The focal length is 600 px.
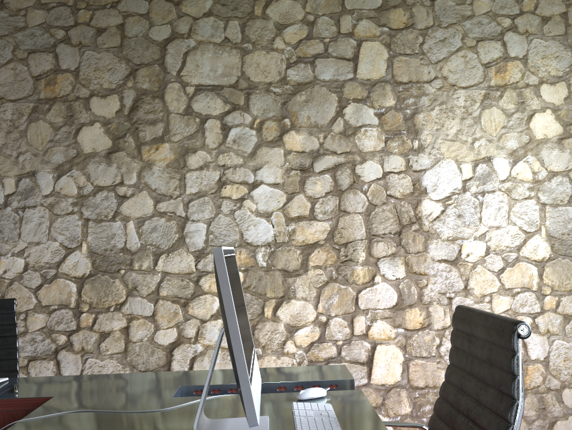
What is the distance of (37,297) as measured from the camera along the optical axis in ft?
10.5

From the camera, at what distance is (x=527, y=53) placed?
3.34 metres

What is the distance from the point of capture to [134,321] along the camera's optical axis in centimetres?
319

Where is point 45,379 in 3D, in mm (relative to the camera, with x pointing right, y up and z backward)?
(-937, -638, -2328)

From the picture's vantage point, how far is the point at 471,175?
3.30 m

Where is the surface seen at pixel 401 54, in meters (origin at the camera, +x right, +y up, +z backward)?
(0.65, 0.90, -3.33)

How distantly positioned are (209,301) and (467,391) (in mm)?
1846

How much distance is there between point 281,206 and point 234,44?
0.95 meters

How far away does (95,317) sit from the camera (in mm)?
3189

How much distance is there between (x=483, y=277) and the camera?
327 centimetres

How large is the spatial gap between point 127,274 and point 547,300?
7.48ft

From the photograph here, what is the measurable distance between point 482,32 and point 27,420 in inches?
116

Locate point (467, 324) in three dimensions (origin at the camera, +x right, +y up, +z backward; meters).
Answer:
(0.50, -0.30, -1.65)

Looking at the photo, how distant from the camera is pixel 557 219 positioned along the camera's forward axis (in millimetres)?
3299

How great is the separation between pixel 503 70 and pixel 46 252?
2713 millimetres

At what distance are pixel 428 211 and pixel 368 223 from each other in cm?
34

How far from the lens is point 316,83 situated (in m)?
3.30

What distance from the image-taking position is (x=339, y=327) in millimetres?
3226
